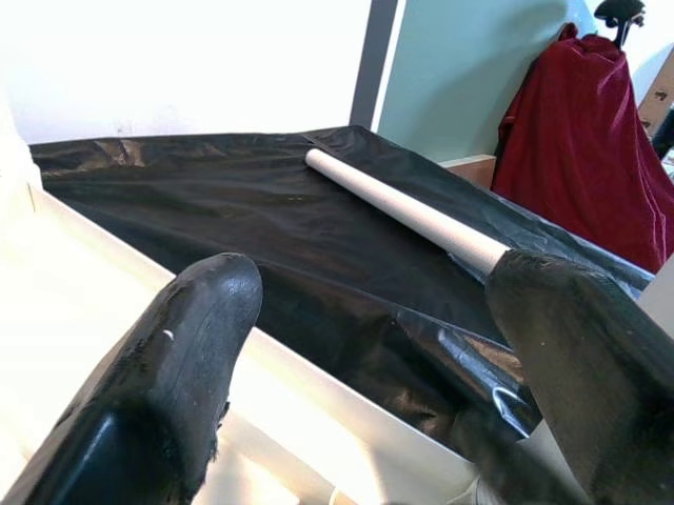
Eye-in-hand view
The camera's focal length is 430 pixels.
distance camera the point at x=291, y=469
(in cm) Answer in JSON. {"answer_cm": 21.4}
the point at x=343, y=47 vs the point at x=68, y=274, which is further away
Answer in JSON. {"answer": "point at x=343, y=47"}
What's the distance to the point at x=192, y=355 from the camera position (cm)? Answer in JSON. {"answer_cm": 6.6}
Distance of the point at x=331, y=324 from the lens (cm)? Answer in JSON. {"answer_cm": 32.0}
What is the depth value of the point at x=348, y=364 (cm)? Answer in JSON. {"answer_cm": 29.1}
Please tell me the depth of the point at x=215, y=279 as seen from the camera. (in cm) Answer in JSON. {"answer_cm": 8.1}
